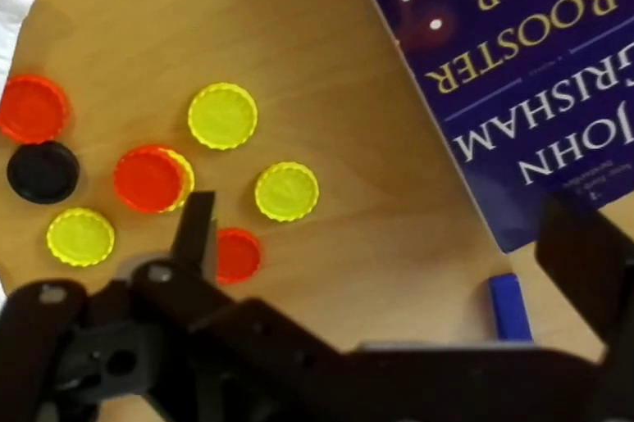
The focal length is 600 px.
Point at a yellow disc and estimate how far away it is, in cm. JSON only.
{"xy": [80, 233], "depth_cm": 29.8}
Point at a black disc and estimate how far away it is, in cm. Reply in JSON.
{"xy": [44, 164], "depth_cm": 27.8}
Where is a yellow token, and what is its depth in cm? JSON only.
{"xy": [222, 111], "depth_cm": 27.7}
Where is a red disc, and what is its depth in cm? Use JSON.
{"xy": [237, 244], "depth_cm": 30.9}
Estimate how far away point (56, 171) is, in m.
0.281
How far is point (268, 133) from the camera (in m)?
0.289
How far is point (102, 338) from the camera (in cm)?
11.1
